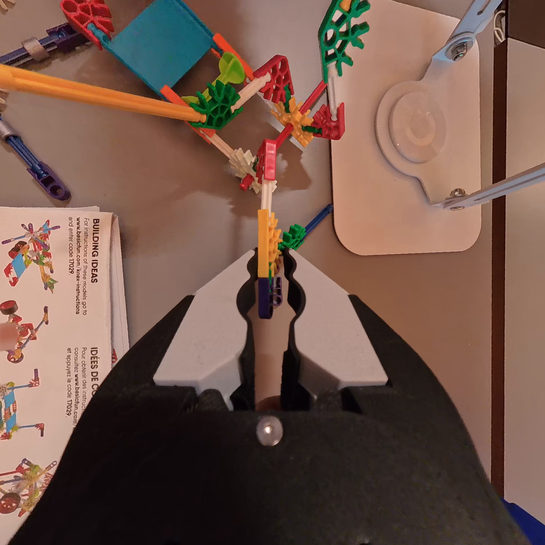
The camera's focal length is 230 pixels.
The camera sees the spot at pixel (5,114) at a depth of 143mm.
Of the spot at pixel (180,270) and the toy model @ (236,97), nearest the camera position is the toy model @ (236,97).
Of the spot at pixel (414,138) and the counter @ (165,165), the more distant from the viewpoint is the spot at pixel (414,138).
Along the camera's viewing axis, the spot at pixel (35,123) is 147mm out.
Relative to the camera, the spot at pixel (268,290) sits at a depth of 126mm.
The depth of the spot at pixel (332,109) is 157mm.
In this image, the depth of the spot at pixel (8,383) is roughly 130mm.
